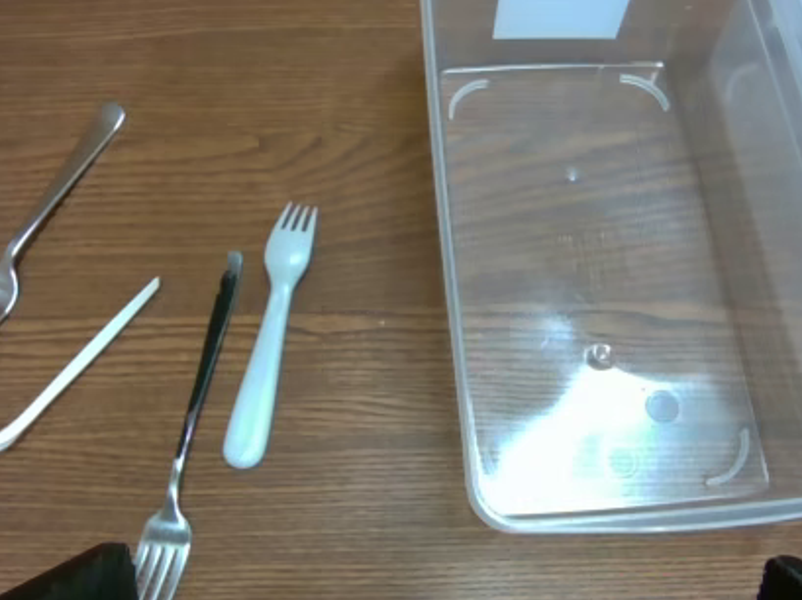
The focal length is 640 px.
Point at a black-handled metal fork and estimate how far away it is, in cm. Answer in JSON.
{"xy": [165, 534], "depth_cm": 31.5}
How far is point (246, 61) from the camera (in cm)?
41.8
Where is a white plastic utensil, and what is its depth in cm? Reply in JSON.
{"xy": [287, 253], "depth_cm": 36.2}
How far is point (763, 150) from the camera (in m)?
0.343
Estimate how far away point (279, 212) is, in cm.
38.0
